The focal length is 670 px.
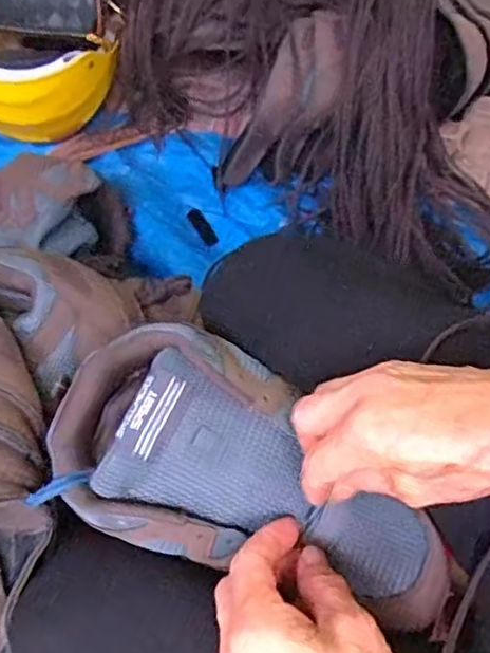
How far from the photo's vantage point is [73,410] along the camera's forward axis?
0.363 meters

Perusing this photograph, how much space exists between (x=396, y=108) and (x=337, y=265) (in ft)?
0.621

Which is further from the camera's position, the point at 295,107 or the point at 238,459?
the point at 295,107

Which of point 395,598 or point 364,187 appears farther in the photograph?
point 364,187

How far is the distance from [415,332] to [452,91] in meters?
0.278

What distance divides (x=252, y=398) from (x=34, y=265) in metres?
0.174

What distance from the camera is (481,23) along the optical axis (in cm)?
75.2

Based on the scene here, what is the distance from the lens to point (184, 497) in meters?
0.338

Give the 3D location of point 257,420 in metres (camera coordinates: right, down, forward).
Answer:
(0.006, 0.049, 0.346)

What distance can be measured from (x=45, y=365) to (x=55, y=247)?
0.343 metres

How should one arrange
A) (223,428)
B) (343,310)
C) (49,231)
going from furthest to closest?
1. (343,310)
2. (49,231)
3. (223,428)

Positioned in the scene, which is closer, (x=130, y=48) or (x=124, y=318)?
(x=124, y=318)

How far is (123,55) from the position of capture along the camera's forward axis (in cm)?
85.6

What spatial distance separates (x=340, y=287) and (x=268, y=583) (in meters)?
0.572

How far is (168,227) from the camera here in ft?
2.753

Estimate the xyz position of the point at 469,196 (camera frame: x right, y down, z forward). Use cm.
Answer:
(26.6, -15.4, 79.3)

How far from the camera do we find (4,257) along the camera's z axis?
1.394 feet

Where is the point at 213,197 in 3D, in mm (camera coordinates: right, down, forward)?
(-39, -166, 877)

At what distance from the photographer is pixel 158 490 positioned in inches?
13.21

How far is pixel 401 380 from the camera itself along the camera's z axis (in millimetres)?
294

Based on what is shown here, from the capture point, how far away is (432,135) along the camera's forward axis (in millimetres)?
772

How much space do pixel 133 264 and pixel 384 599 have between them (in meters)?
0.537

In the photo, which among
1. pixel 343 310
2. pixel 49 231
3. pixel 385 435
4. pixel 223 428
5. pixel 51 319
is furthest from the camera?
pixel 343 310
